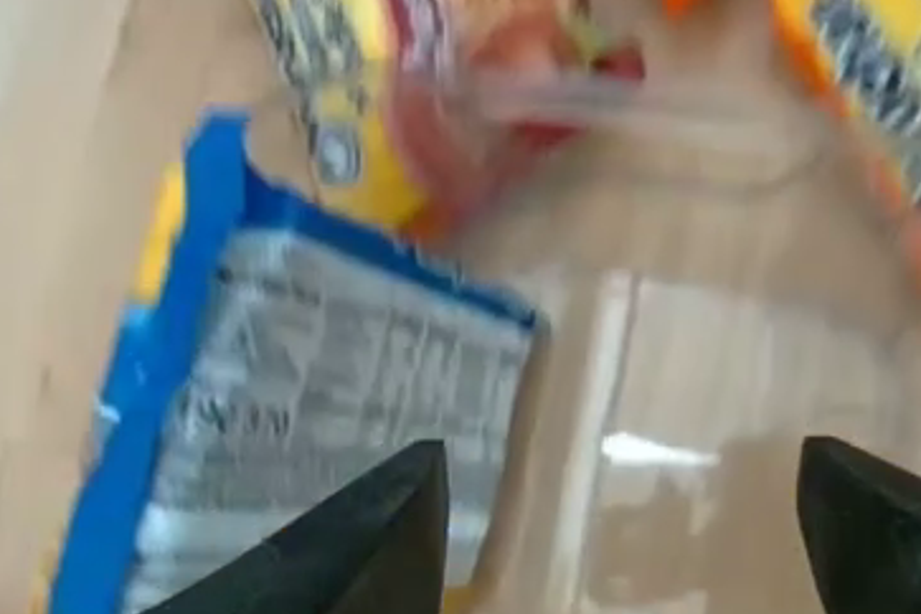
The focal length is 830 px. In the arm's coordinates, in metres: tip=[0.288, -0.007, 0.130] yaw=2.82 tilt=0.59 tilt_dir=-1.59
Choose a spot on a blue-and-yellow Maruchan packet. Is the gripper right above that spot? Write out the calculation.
Blue-and-yellow Maruchan packet: at (305, 427)
Spot straight below the gripper: (680, 502)
Error right in the picture: about -0.070 m
Error up in the picture: about 0.014 m
Picture right, in the arm's axes = (cos(yaw), sin(yaw)) = (cos(2.82), sin(2.82)) = (-0.949, 0.316)
Picture up, in the arm's axes = (-sin(yaw), cos(yaw)) = (-0.316, -0.949)
Move = error right * picture right + error up * picture up = -0.070 * (-0.949, 0.316) + 0.014 * (-0.316, -0.949) = (0.062, -0.035) m
New position = tip + move = (0.288, -0.007) + (0.062, -0.035) = (0.350, -0.042) m
Distance to move = sqrt(0.062^2 + (-0.035)^2) = 0.071 m
Lined up (within 0.02 m)? 0.071 >= 0.02, so no
